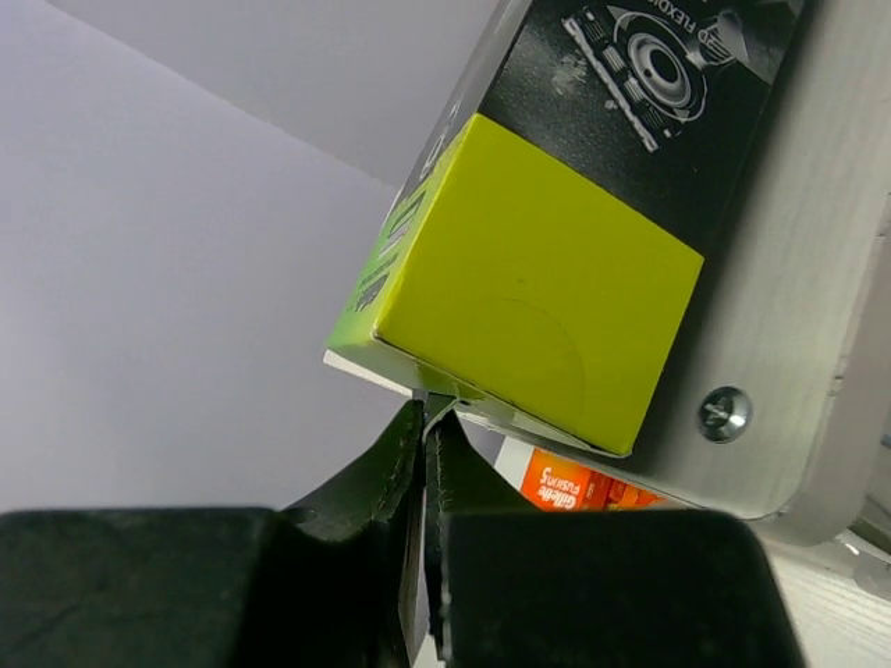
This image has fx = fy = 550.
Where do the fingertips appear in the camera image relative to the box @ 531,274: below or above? below
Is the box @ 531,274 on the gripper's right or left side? right
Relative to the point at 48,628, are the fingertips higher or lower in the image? higher
